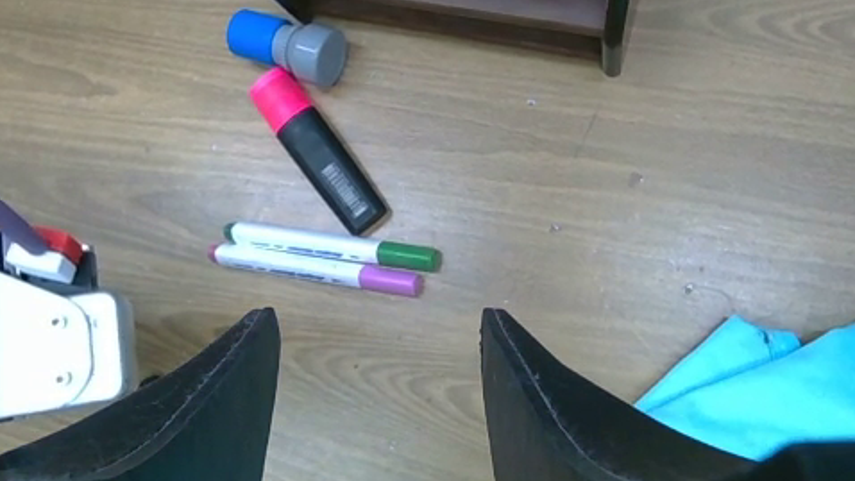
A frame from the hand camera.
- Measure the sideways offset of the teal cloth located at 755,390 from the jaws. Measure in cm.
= 15.8 right
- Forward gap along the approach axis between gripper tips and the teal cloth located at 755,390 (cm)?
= 6.0
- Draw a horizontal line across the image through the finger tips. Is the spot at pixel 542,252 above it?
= yes
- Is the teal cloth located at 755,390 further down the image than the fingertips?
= yes
